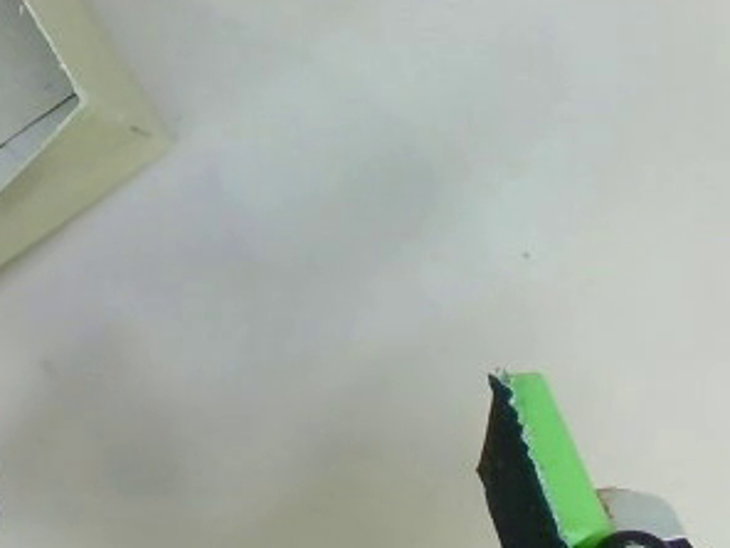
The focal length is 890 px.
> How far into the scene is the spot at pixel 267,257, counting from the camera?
The depth is 24.1 cm.
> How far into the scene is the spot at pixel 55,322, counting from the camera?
It's 24.0 cm away.
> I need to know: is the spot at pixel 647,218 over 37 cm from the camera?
no
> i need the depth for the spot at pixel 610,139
Looks like 24.1 cm.
